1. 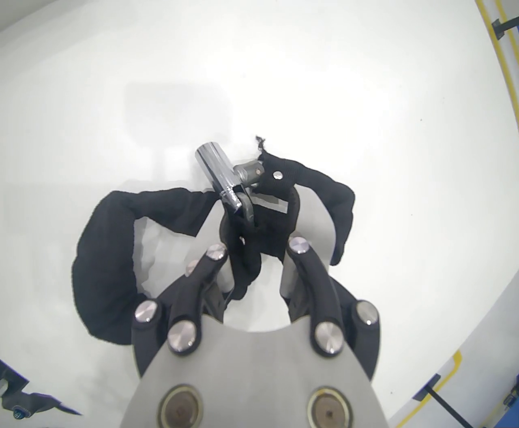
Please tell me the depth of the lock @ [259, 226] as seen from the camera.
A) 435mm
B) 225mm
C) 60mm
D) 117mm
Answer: D
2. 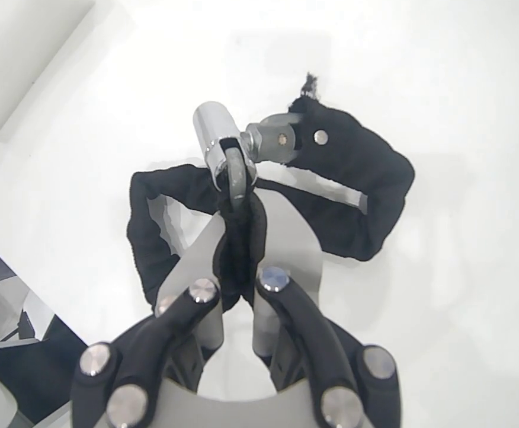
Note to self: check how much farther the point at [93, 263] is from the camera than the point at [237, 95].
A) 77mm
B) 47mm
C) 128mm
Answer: B
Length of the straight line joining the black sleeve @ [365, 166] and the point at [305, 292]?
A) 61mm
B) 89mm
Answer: B
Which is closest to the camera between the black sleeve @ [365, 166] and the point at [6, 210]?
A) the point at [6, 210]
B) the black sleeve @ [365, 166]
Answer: B
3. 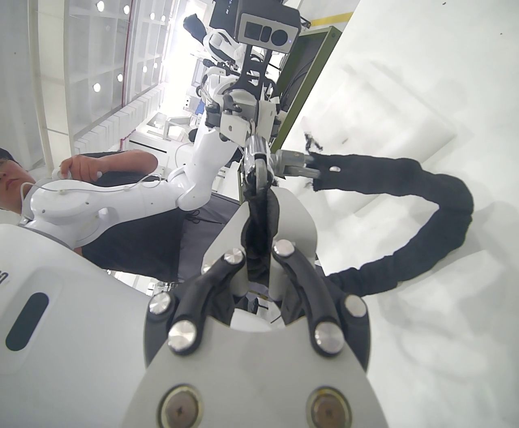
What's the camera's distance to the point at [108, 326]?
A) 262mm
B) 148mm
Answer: A
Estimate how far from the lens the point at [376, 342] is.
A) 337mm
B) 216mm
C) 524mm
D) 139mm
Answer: B
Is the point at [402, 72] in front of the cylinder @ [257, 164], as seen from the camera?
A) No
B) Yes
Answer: A
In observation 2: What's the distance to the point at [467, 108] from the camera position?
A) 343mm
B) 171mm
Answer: B
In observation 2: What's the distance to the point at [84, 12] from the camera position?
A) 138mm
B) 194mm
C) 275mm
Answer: B
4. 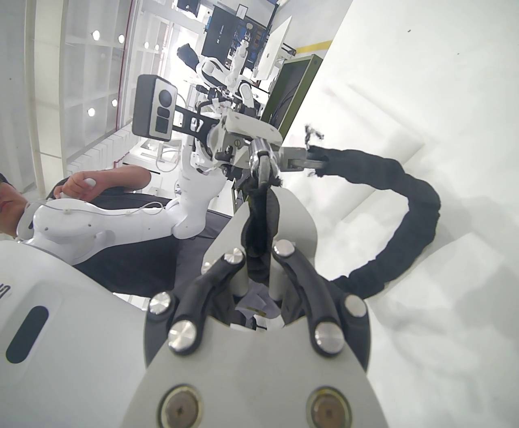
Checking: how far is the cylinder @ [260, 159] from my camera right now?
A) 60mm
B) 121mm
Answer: B
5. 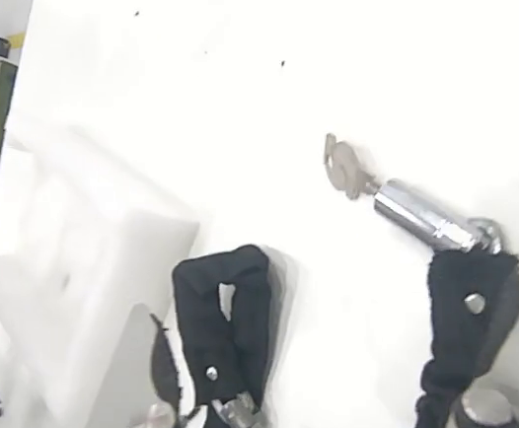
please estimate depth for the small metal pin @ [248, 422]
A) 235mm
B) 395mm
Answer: A
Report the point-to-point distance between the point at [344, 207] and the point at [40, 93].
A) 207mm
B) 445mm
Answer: B
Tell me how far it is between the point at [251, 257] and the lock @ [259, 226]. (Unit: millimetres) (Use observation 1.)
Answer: 18mm
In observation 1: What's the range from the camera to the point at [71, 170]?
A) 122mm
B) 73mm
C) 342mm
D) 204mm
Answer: A
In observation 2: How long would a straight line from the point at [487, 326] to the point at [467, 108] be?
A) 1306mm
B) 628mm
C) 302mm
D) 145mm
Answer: D
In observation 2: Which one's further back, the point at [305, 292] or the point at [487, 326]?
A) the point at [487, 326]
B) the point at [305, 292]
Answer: A
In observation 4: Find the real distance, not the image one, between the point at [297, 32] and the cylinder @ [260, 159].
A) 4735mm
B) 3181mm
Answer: A
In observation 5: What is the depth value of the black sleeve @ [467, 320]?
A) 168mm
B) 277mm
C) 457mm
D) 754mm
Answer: A
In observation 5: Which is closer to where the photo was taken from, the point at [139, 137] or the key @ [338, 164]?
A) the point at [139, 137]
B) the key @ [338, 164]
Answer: B
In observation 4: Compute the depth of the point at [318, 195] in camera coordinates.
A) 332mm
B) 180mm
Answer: A
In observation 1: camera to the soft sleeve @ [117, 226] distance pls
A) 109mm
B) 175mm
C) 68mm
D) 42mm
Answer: A
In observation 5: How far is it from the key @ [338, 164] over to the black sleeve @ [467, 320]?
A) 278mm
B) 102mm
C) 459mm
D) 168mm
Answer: B
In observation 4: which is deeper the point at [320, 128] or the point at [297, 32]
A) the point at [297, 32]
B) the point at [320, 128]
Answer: A
